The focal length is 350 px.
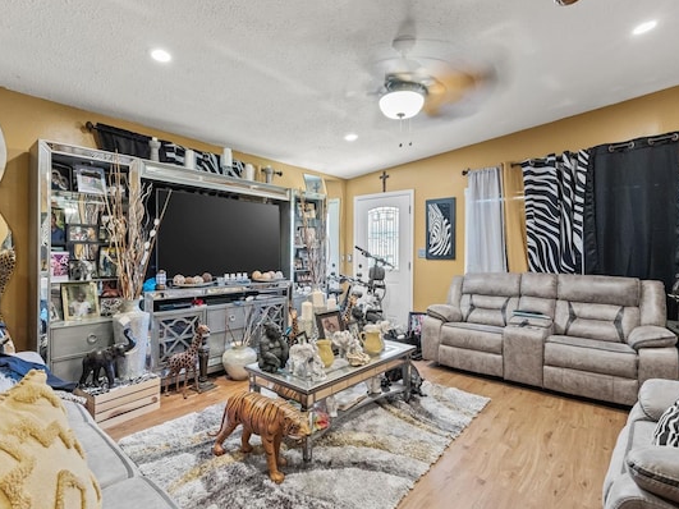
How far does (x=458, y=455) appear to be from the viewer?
7.00 ft

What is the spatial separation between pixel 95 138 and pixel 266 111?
4.92ft

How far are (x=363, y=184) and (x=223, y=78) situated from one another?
10.8 ft

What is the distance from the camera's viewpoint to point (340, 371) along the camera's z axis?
2.25 m

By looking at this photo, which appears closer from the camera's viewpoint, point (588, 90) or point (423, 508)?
point (423, 508)

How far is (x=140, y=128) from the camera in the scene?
10.7ft

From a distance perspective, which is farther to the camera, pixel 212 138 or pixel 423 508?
pixel 212 138

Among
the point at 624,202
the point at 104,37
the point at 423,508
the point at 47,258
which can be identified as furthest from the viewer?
the point at 624,202

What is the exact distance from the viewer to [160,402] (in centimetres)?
271

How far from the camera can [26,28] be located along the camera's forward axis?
74.7 inches

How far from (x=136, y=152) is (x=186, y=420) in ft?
7.72

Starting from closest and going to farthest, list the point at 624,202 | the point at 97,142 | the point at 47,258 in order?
the point at 47,258 < the point at 97,142 < the point at 624,202

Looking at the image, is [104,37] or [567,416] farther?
[567,416]

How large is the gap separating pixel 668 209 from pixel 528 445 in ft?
8.64

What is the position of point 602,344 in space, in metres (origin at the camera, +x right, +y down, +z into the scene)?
(2.25, 0.77, 3.09)

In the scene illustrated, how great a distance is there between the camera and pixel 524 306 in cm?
375

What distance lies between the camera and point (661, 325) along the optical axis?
307 centimetres

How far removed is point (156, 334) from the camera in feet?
9.76

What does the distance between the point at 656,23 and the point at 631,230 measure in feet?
6.17

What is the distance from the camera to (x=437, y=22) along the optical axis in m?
2.10

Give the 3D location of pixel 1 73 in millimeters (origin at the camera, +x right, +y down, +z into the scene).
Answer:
(-2306, -1235, 2290)

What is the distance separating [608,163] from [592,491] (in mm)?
3057

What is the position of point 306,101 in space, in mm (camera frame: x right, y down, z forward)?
(-293, -1326, 3010)
